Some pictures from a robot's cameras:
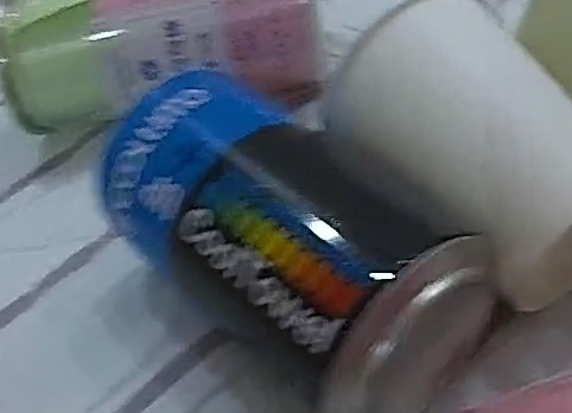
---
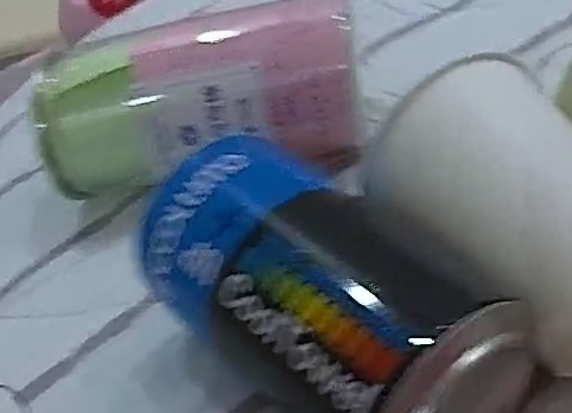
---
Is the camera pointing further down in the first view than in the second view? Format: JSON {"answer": "yes"}
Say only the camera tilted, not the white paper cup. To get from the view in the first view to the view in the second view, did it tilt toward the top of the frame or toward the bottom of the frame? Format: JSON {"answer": "toward the top of the frame"}
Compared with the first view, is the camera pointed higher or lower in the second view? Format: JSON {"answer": "higher"}
